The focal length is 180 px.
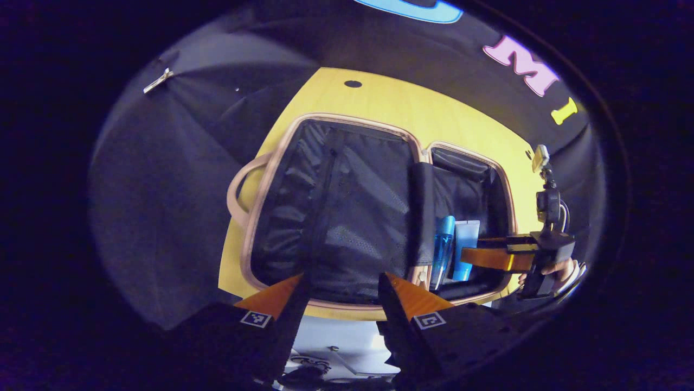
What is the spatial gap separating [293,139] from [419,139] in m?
0.292

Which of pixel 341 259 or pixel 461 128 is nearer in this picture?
pixel 341 259

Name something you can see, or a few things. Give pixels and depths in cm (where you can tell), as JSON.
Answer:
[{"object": "beige handle", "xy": [233, 195]}, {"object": "suitcase", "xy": [255, 217], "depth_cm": 20.5}, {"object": "yellow wooden table", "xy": [379, 98], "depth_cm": 41.7}, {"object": "white-to-blue tube", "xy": [462, 242], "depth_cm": 25.8}]

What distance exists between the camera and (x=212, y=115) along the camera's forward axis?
0.338 meters

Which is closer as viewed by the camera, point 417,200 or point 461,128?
point 417,200

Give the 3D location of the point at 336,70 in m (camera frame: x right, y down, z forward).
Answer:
(-0.033, -0.522, 0.461)

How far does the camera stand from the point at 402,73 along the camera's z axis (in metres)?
0.415

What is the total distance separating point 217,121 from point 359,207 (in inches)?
19.94

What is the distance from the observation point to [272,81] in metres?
0.424

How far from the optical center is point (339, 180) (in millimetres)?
261

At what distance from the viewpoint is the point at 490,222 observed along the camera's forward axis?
0.287m

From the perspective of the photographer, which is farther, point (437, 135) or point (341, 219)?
point (437, 135)

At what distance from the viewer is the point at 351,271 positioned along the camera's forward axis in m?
0.217

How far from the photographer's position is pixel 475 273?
0.794ft

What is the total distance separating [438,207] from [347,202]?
17.3cm

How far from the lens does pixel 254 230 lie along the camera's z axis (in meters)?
0.199

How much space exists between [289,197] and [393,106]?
0.398 meters

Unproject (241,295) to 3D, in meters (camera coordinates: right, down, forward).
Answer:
(-0.178, 0.186, 0.210)
